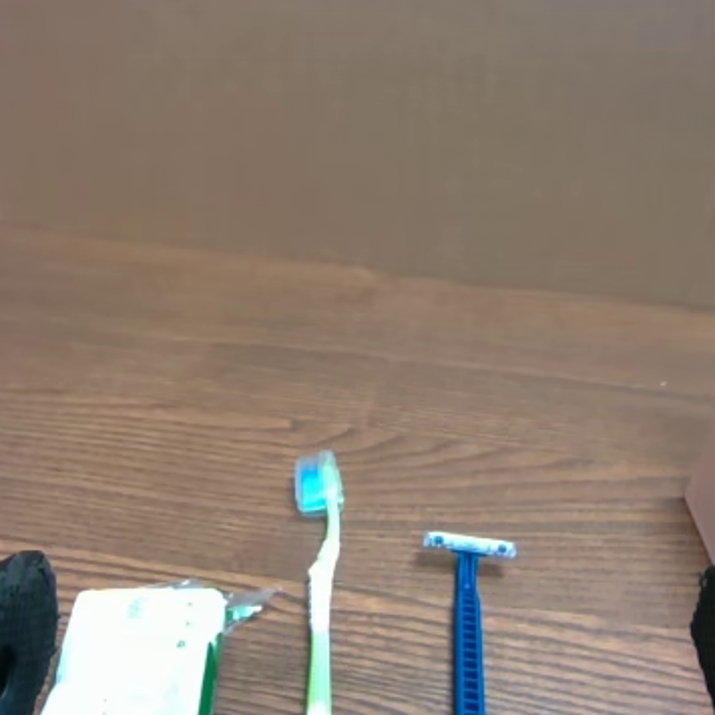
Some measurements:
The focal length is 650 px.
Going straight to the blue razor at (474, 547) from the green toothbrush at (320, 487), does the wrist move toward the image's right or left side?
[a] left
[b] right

b

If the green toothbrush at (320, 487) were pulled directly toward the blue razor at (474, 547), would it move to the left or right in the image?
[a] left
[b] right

b

